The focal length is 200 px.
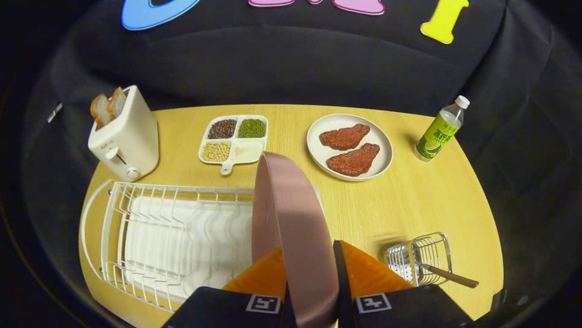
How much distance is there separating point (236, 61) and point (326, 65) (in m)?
0.258

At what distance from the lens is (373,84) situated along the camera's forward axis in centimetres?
57.5

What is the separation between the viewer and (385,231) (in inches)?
12.63

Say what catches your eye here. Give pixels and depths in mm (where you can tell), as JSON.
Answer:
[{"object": "wooden-handled spoon", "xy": [450, 276], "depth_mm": 164}, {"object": "pink plate", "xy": [292, 224]}, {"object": "light wooden table", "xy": [412, 206], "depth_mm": 353}, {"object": "white wire dish rack", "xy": [166, 237]}, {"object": "black cloth wall", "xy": [314, 64], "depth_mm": 511}, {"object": "small wire basket", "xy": [420, 255]}]

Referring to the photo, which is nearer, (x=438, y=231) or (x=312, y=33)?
(x=438, y=231)

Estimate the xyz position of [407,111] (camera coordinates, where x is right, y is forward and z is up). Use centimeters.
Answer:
(46.6, 69.3, 24.8)

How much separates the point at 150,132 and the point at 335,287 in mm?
501

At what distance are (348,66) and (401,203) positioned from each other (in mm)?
461

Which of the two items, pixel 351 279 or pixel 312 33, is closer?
pixel 351 279

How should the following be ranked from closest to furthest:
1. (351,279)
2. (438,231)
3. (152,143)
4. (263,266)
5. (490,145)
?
(351,279) < (263,266) < (438,231) < (152,143) < (490,145)

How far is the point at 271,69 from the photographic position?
51.3cm

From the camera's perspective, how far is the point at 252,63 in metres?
0.489

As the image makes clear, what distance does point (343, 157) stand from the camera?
40.8cm

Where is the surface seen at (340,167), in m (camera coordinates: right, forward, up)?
(0.099, 0.393, -0.008)

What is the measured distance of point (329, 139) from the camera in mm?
441

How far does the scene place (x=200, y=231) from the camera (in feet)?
1.006

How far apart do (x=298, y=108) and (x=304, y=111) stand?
0.083 feet

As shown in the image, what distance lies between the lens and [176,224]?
312mm
